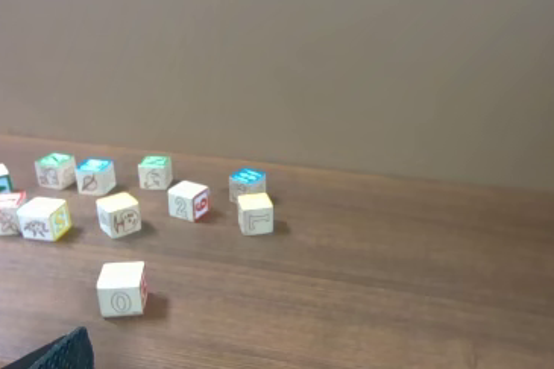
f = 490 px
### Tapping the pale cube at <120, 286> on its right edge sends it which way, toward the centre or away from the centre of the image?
Away from the centre

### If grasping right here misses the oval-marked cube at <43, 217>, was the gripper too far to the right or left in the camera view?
Right

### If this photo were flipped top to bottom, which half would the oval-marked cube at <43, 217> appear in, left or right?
Left

